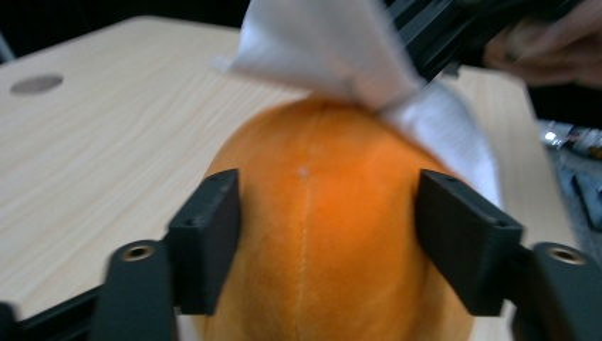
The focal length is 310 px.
**Question:** farther from camera: point (135, 141) or the white wet wipe at pixel (341, 50)?
Options: point (135, 141) | the white wet wipe at pixel (341, 50)
**Answer:** point (135, 141)

**Question:** Quick one: depth of the orange plush ball at pixel (323, 235)?
Options: 8 cm | 13 cm | 22 cm
**Answer:** 8 cm

**Question:** How far away does point (497, 51) sit from the point where this was shot?
Options: 78 cm | 16 cm | 35 cm
**Answer:** 16 cm

**Question:** What's the distance from my viewpoint to point (548, 101)?
Options: 116 cm | 26 cm | 12 cm | 55 cm
**Answer:** 116 cm

**Question:** I want to know how far point (122, 50) is from the camera.
Options: 75 cm | 42 cm
**Answer:** 42 cm

